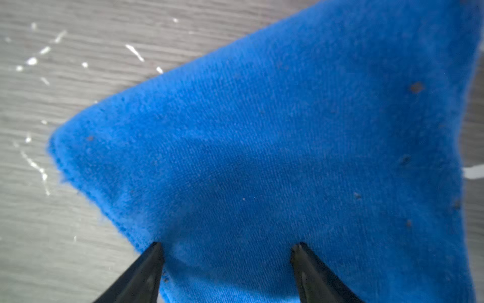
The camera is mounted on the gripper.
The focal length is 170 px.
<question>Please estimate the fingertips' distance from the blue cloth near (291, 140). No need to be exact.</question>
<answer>~6 centimetres</answer>
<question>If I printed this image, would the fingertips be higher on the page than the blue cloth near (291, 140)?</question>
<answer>no</answer>
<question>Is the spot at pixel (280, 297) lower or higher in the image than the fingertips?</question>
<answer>lower</answer>
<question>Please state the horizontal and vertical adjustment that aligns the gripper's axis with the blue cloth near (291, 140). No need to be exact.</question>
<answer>right by 2 centimetres; up by 6 centimetres</answer>
